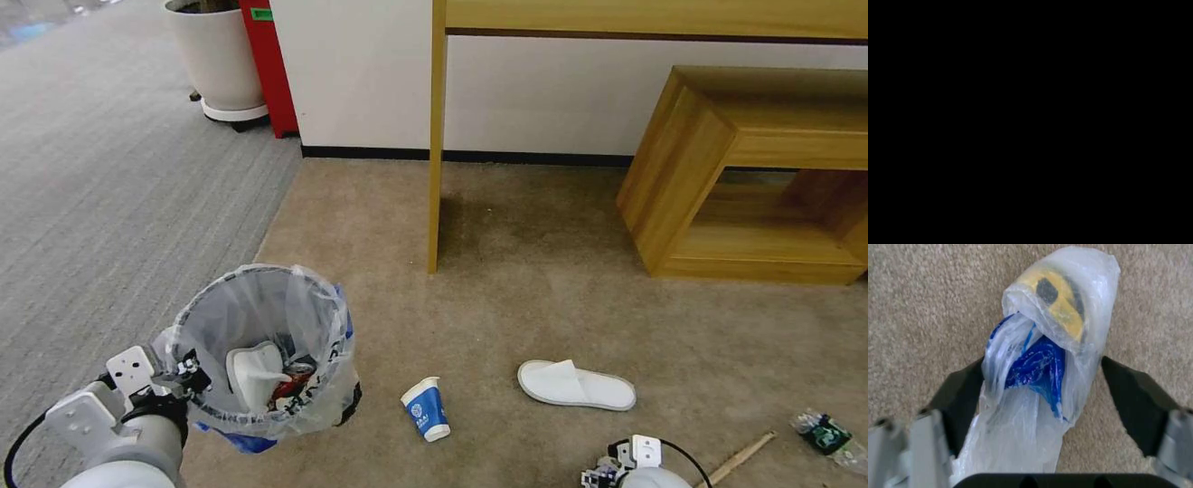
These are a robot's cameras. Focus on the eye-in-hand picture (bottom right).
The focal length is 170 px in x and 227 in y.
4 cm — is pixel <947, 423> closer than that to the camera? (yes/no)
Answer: No
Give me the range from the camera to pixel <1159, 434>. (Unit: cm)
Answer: Around 8.0 cm
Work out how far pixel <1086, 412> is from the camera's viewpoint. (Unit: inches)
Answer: Around 5.9 in
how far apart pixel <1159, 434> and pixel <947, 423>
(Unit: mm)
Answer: Around 103 mm
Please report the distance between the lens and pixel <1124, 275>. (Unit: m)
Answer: Around 0.140 m
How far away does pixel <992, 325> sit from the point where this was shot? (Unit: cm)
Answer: Around 14.0 cm
